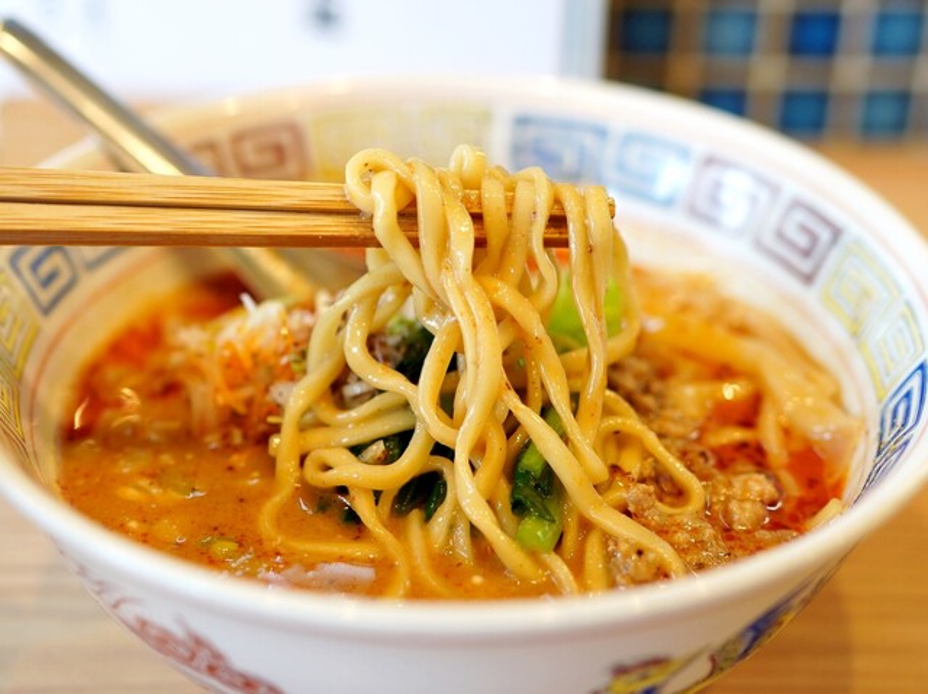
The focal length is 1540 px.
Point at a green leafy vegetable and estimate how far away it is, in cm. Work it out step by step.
Location: (537, 496)
Opposite edges: (535, 551), (550, 407)
Size in the image = sqrt((550 - 535)^2 + (551 - 407)^2) = 145 px
Actual size: about 2.7 cm
Distance = focal length * actual size / size in the image = 1540 * 2.7 / 145 = 28.7 cm
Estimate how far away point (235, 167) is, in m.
0.378
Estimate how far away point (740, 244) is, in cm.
36.9
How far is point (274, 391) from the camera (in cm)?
31.5
